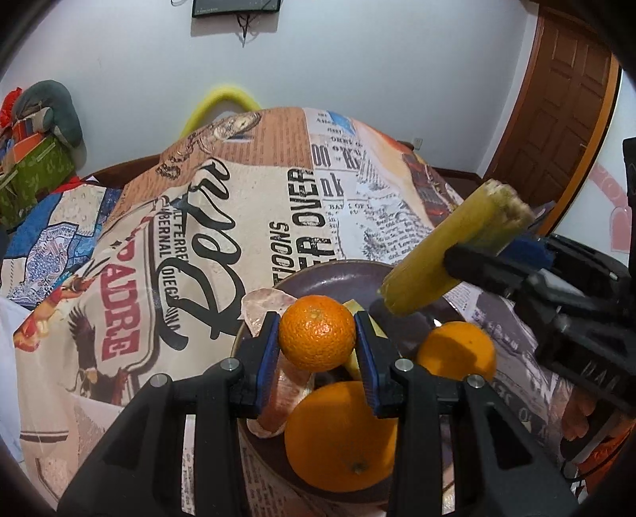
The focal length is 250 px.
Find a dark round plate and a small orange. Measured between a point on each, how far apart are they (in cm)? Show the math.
Dark round plate: pixel (343, 280), depth ≈ 20.3 cm
Small orange: pixel (317, 331), depth ≈ 9.8 cm
Difference across the image ≈ 2.3 cm
Depth difference = 20.3 - 9.8 = 10.5 cm
Straight-line distance = √(difference across the image² + depth difference²) = √(2.3² + 10.5²) = 10.7 cm
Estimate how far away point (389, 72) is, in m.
1.073
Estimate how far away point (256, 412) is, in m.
0.064
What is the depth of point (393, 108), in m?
1.269
